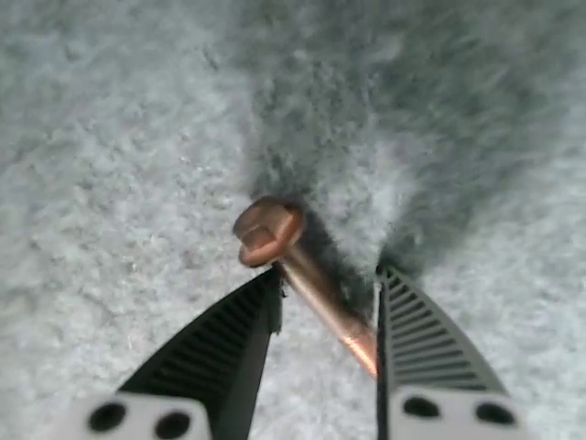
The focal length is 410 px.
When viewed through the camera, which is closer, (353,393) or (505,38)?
(505,38)

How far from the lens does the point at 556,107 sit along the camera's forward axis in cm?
8.2

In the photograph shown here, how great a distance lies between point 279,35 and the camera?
0.086 metres

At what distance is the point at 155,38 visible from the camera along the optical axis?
90mm

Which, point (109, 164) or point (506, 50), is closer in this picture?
point (506, 50)

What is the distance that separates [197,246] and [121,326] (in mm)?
43

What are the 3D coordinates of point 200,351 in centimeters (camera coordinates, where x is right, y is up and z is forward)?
(-2.1, -3.0, 9.5)

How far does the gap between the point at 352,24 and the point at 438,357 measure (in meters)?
0.070

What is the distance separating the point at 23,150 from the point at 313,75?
0.077m

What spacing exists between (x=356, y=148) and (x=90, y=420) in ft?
0.247

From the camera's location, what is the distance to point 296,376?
5.20 inches

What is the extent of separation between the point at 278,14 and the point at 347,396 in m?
0.112

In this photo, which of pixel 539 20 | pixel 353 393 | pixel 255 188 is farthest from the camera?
pixel 353 393

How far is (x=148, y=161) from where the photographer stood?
104mm

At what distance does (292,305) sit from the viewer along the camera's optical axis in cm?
12.0

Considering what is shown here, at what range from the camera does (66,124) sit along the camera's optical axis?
0.102 metres

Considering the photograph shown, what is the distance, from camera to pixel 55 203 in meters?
0.113

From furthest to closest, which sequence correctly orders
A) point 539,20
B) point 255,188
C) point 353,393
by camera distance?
point 353,393 > point 255,188 > point 539,20

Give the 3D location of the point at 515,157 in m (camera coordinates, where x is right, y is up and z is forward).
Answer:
(0.047, 0.013, 0.088)

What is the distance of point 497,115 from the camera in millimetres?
87

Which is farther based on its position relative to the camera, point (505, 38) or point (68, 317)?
point (68, 317)

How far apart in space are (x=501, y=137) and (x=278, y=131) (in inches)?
1.91

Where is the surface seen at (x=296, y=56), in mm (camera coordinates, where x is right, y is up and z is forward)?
(1, 35, 88)
